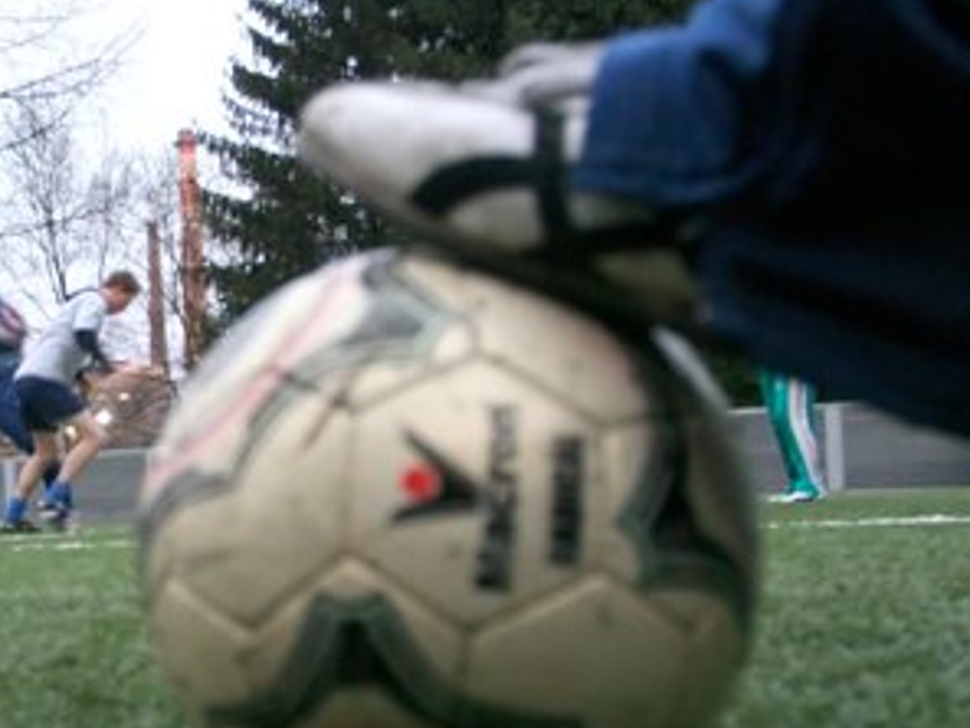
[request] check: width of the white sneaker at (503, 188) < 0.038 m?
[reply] No.
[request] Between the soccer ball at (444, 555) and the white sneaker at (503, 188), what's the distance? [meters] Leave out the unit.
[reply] 0.132
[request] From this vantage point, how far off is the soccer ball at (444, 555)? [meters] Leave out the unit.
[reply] 1.035
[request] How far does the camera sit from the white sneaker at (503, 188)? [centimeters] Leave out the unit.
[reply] 103.3
